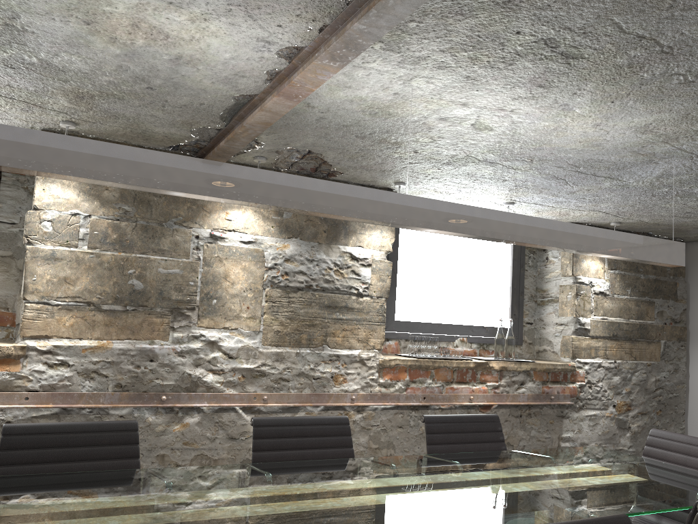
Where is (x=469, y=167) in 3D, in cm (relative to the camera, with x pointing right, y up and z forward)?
(66, 51, 328)

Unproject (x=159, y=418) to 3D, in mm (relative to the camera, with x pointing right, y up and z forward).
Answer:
(-999, -827, 3194)

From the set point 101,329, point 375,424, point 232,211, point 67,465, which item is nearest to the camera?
point 67,465

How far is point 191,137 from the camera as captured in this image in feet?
10.00

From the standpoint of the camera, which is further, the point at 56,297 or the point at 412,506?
the point at 56,297

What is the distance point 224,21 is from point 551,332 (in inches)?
147

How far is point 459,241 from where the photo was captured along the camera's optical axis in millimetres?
4631

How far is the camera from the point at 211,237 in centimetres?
337

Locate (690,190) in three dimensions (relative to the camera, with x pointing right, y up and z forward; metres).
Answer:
(1.98, 0.41, 3.50)

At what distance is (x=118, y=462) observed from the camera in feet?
7.55

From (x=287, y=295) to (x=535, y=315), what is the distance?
2.31 metres

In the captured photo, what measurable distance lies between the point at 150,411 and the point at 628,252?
2472 millimetres

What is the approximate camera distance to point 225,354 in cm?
336

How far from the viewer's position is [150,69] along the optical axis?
2.22 metres

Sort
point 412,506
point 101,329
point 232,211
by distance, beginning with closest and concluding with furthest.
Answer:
point 412,506 → point 101,329 → point 232,211

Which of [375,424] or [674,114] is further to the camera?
[375,424]

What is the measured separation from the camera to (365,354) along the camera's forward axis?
3.76 m

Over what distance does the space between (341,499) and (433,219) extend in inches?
39.7

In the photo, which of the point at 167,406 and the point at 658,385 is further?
the point at 658,385

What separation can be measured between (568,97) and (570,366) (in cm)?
279

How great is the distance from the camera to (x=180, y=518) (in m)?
1.66

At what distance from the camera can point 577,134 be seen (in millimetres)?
2643

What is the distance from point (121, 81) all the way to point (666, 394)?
473 cm
